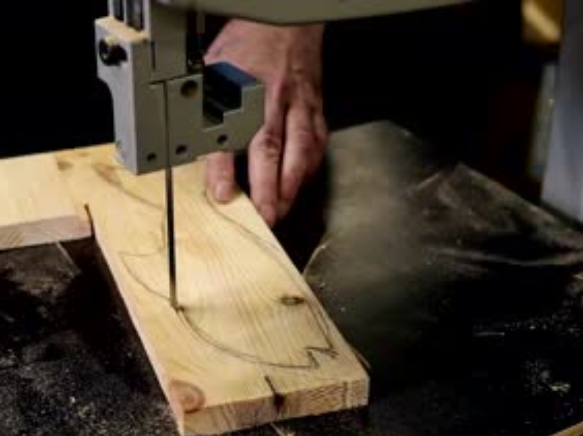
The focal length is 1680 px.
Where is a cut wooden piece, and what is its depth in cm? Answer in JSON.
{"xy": [220, 296], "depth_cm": 131.5}
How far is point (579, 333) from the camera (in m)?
1.29
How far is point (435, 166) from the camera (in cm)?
153.2
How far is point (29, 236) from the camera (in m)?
1.43
